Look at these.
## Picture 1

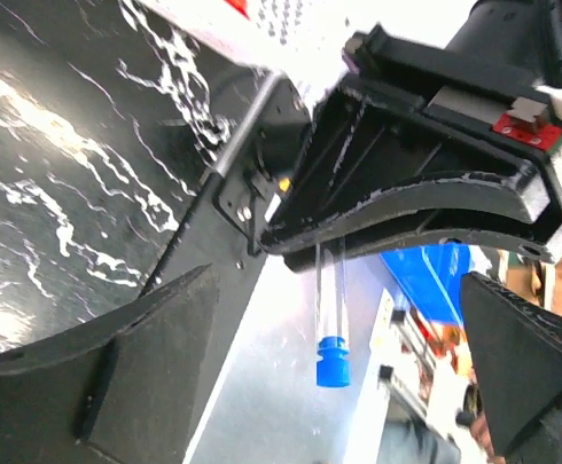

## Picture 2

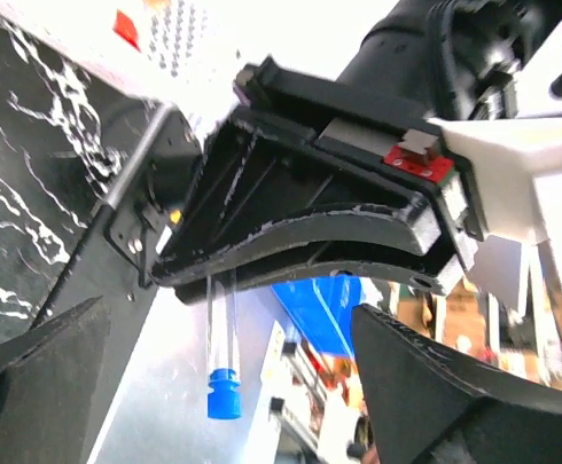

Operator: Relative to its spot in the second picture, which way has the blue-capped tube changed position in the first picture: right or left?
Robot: right
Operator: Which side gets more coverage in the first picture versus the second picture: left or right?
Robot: left
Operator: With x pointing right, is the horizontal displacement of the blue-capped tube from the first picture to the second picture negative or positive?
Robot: negative
